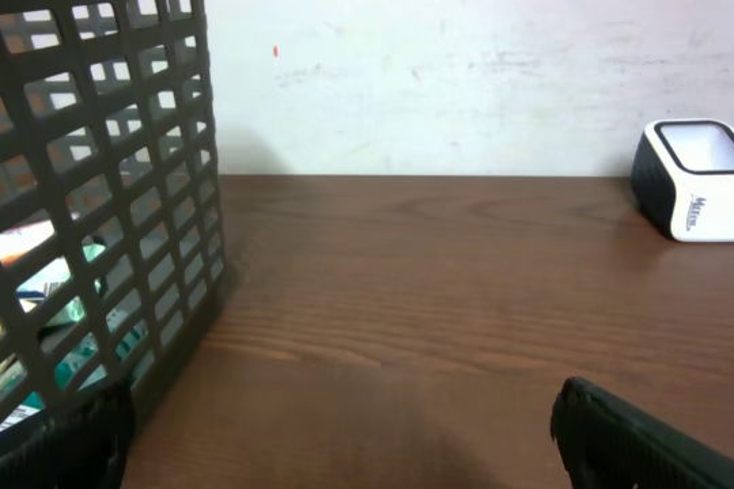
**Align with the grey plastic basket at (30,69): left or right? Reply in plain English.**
To reach the grey plastic basket, the hand has to go left.

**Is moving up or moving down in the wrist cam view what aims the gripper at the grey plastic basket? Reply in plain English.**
For the fingers to point right at the grey plastic basket, the wrist-cam view says move up.

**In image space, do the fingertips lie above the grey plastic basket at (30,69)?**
No.

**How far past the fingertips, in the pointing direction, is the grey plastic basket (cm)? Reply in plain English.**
Moving straight along its axis, the tool tip reaches the level of the grey plastic basket after 10.3cm.

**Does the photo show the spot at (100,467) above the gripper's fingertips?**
No.

